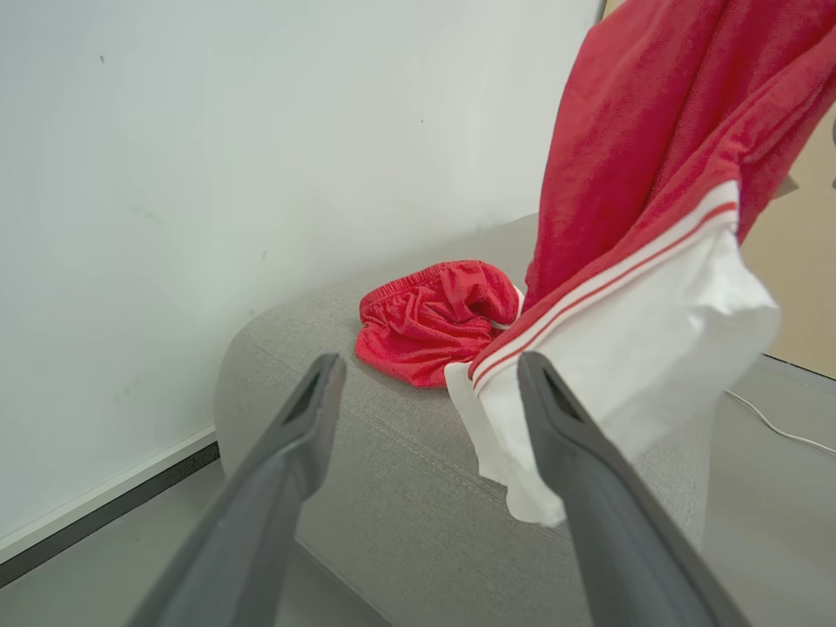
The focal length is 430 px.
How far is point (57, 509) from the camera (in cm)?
54.5
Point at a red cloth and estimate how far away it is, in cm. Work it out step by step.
Position in the image: (429, 314)
Endpoints: (375, 368), (487, 264)
Span in pixels = √((487 − 375)² + (368 − 264)²) = 153 px
Real span ≈ 16.2 cm
Depth = focal length × real span / span in pixels = 430 × 16.2 / 153 = 45.5 cm
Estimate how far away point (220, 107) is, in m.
0.525
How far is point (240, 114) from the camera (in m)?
0.550
